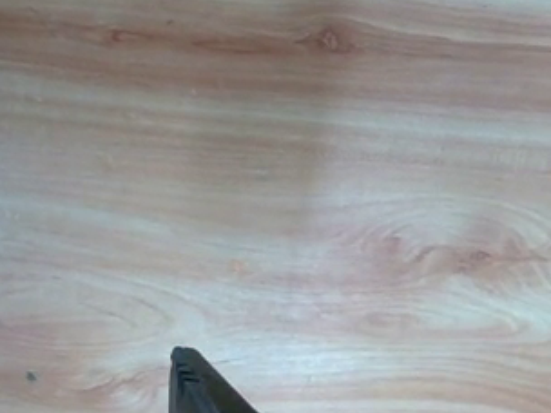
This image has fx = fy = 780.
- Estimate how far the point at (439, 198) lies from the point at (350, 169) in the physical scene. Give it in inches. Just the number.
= 1.0
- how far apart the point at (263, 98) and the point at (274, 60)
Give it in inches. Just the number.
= 0.4
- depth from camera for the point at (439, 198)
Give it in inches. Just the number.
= 8.7
